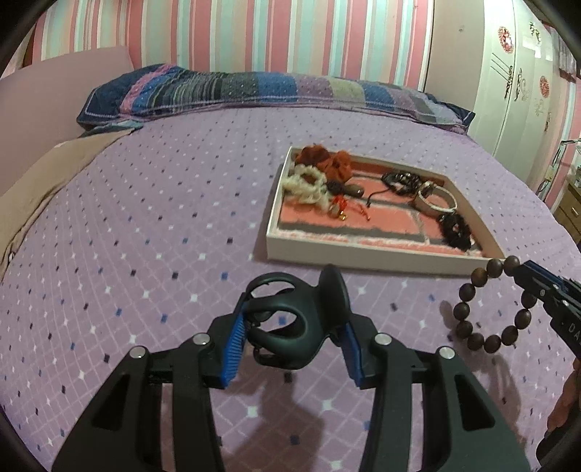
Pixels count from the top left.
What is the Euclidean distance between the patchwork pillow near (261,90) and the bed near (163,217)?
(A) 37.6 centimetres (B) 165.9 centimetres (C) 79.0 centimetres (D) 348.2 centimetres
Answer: C
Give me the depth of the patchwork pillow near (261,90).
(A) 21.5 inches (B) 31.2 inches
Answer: B
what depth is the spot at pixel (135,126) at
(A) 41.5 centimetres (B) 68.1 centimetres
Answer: B
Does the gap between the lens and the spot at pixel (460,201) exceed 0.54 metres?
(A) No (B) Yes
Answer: A
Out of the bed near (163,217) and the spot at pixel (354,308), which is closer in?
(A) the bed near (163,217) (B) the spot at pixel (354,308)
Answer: B
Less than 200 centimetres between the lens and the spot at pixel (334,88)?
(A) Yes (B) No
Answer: A
